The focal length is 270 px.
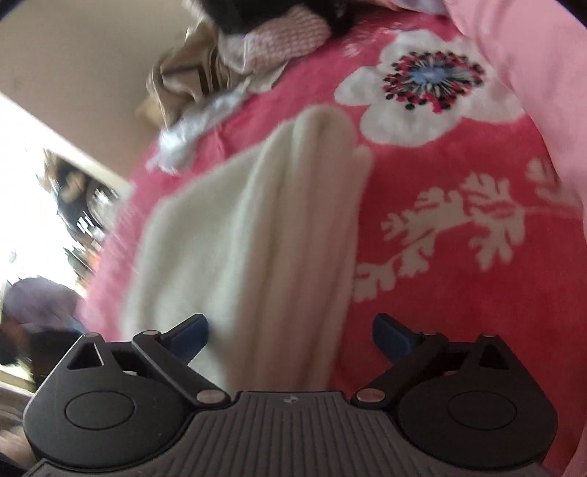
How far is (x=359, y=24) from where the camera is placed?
1.165 ft

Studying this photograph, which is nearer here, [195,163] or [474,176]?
[474,176]

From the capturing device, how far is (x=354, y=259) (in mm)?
179

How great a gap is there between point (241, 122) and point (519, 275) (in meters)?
0.426

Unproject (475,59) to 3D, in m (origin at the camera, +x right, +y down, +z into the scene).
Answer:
(0.201, -0.211, 0.192)

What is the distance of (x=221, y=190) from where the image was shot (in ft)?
0.554

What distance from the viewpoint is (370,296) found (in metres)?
0.166

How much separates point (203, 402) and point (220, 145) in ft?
1.370

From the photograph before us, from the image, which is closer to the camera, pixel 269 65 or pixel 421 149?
pixel 421 149

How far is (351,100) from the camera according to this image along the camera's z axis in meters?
0.271

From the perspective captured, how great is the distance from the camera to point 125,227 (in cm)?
52.8

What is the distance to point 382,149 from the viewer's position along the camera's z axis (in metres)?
0.214

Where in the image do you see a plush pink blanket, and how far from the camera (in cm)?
[458, 176], 15.9 cm

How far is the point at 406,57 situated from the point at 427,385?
353 millimetres

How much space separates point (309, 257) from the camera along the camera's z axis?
149 millimetres

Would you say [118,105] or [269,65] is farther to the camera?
[118,105]

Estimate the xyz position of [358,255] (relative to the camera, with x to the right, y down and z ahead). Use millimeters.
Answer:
(45, 2, 184)

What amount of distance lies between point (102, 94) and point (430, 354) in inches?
76.00
